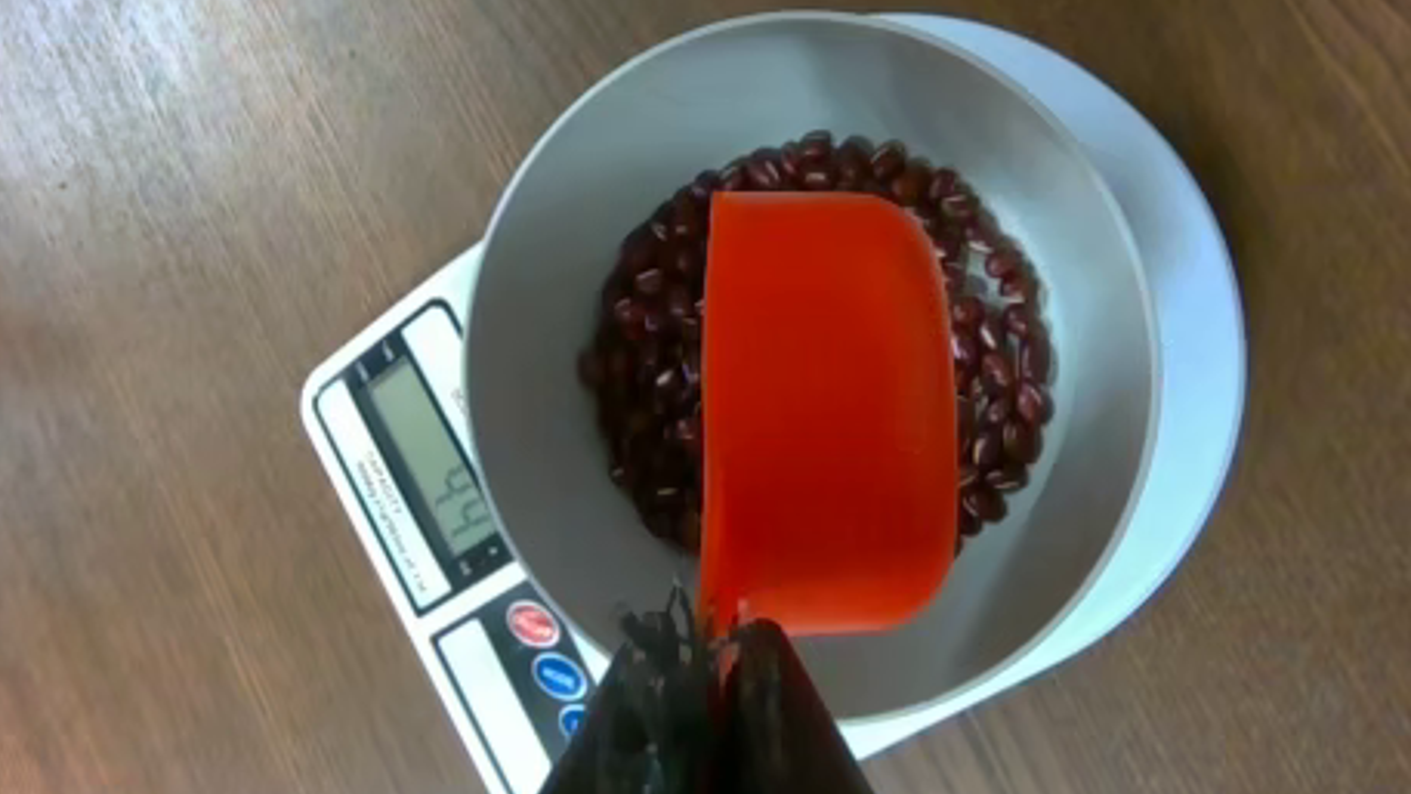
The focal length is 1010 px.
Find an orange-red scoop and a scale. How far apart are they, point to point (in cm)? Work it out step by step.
Orange-red scoop: at (832, 412), depth ≈ 10.9 cm
Scale: at (517, 668), depth ≈ 25.6 cm
Difference across the image ≈ 10.5 cm
Depth difference = 25.6 - 10.9 = 14.7 cm
Straight-line distance = √(difference across the image² + depth difference²) = √(10.5² + 14.7²) = 18.1 cm
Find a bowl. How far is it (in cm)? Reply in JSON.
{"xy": [770, 75], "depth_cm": 18.9}
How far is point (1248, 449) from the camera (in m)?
0.227
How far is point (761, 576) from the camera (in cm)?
10.5
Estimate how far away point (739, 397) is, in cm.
10.9
